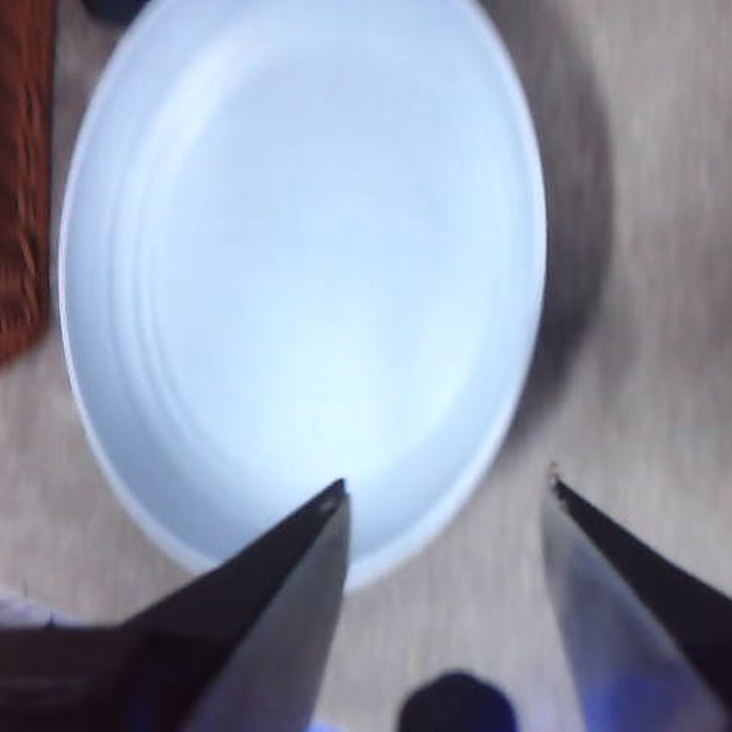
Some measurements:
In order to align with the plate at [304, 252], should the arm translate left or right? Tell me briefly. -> Left, judging by the image.
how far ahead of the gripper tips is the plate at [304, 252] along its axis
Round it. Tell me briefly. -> 0.13 meters ahead.
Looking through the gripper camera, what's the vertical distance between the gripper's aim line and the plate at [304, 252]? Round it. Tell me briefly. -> About 0.02 meters up.
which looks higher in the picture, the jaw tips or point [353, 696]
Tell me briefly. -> The jaw tips are higher in the picture.
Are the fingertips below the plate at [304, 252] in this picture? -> Yes.
